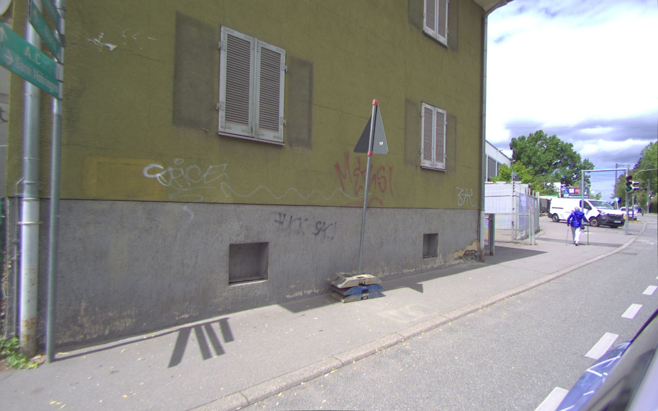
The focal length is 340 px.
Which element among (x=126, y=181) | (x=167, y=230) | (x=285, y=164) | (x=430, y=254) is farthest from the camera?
(x=430, y=254)

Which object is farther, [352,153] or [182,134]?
[352,153]

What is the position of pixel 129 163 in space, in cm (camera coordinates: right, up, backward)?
(-208, 39, -363)

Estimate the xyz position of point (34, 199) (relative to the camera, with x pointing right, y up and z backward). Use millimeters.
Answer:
(-2580, 21, -3030)

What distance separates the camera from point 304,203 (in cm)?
515

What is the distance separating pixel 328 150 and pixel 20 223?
381 centimetres

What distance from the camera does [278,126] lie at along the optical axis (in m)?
4.84

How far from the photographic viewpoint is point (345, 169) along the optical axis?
570cm

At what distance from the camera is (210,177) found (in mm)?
4201

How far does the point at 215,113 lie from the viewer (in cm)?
425

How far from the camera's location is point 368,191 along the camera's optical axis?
5.29 m

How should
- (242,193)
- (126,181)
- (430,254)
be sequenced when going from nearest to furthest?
(126,181) < (242,193) < (430,254)

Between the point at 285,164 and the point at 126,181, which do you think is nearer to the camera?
the point at 126,181

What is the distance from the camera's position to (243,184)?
14.7 ft

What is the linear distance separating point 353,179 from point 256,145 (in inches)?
74.9

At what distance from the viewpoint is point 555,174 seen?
202ft

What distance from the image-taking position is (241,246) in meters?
4.77

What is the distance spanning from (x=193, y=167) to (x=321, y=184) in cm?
199

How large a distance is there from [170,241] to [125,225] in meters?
0.49

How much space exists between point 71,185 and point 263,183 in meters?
2.13

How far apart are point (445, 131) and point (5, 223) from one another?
7.52 m

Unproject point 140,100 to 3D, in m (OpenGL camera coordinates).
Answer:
(-2.00, 1.06, -3.70)

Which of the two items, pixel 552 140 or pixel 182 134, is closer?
pixel 182 134
